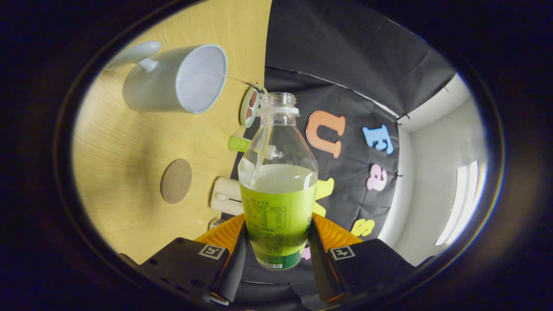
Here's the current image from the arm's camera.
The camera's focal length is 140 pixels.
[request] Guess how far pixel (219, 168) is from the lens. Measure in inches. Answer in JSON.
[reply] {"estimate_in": 22.1}
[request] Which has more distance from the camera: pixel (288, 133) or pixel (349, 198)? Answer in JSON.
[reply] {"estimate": "pixel (349, 198)"}
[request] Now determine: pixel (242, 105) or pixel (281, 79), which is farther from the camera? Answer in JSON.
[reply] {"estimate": "pixel (281, 79)"}
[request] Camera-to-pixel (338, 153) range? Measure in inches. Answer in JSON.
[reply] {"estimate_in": 34.6}
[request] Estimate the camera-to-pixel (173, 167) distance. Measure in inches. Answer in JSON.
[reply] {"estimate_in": 9.9}
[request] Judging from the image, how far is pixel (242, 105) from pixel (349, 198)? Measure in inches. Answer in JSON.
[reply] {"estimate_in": 36.8}
